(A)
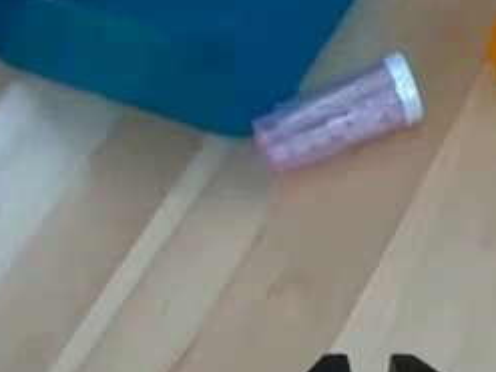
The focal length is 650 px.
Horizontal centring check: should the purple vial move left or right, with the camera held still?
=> left
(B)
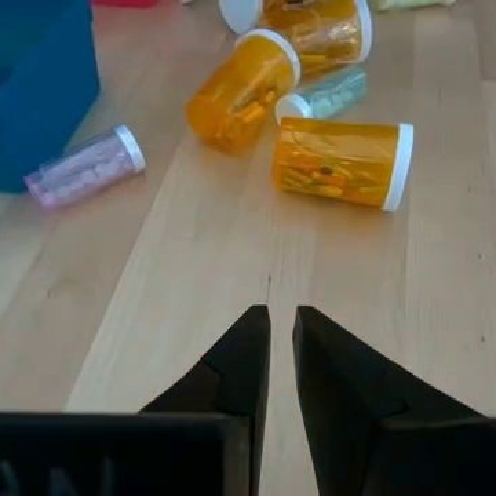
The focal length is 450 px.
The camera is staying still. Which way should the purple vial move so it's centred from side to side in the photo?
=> right
